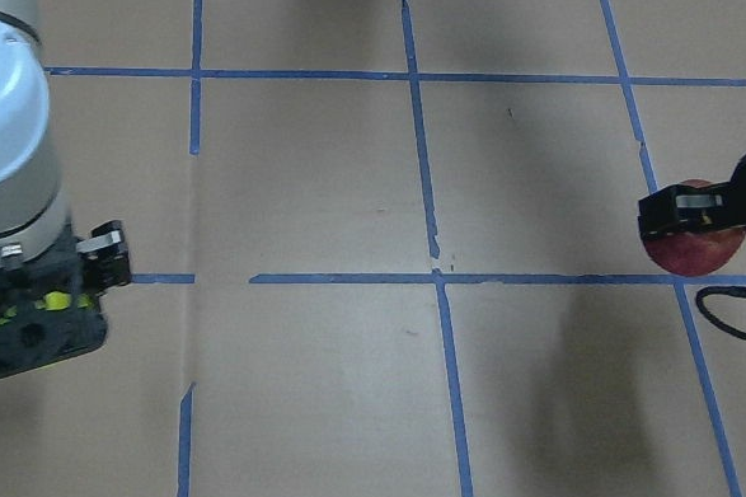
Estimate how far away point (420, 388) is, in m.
0.808
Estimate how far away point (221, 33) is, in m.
0.998
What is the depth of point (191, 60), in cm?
97.8
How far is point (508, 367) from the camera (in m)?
0.828
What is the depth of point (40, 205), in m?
0.502
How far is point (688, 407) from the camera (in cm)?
81.2
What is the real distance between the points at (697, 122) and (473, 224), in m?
0.293
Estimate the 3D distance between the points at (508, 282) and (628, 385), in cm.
14.0
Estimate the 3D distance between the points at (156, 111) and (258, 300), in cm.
23.8
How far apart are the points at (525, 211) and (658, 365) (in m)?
0.188
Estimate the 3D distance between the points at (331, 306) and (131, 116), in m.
0.294
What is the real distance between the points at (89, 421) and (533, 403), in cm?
40.1
